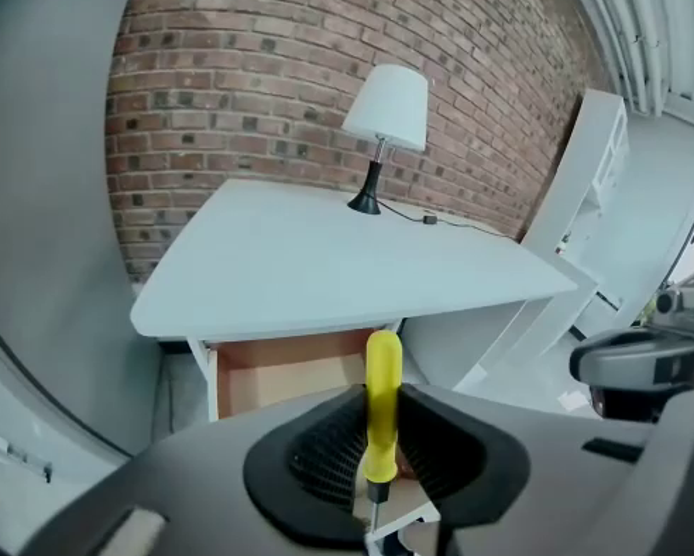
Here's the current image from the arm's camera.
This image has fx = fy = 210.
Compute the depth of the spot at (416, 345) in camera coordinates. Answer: 107.9 cm
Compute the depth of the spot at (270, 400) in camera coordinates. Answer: 36.1 cm
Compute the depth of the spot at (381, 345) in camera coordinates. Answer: 10.7 cm
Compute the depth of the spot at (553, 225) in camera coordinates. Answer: 102.3 cm
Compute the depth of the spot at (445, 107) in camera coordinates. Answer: 65.0 cm
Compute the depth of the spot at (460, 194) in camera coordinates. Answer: 92.1 cm
